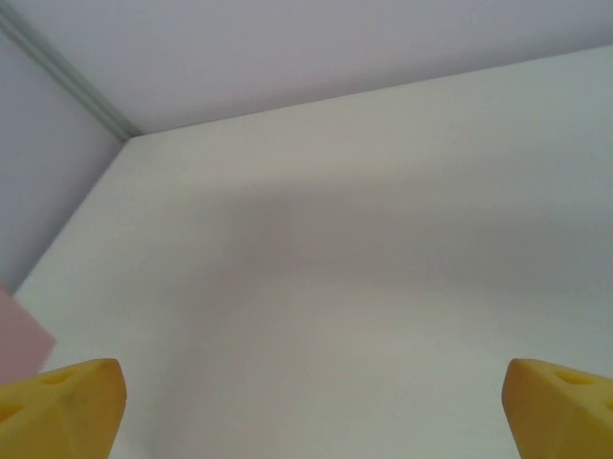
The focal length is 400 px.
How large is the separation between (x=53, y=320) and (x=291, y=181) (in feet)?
1.337

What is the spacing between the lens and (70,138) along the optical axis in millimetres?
796

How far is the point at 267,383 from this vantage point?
0.353 m

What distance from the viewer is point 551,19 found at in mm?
420

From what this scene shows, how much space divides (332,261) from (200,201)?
26.5 cm

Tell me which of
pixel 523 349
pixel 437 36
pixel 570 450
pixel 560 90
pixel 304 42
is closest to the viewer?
pixel 570 450

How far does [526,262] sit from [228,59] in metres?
0.528

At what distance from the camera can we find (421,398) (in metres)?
0.286

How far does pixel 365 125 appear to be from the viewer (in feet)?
1.645

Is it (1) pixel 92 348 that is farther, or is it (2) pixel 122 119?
(2) pixel 122 119

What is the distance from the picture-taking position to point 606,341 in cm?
25.3

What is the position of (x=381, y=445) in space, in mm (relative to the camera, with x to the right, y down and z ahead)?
(54, 154, 281)

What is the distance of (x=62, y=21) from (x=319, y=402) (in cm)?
74.8

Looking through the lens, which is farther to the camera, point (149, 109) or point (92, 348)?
point (149, 109)

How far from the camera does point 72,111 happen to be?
0.798 meters

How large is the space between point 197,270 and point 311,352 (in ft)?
0.674

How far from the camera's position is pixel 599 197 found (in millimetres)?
308

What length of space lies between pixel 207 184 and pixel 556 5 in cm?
48.6

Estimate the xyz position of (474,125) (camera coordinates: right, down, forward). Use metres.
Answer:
(0.180, -0.110, 0.414)

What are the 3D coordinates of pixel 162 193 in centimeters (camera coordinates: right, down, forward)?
(-23.6, -5.9, 64.9)

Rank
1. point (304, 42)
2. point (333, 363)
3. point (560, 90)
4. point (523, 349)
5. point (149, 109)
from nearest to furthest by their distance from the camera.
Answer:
1. point (523, 349)
2. point (333, 363)
3. point (560, 90)
4. point (304, 42)
5. point (149, 109)

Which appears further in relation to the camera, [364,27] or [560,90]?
[364,27]

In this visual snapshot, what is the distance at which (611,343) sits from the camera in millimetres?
251
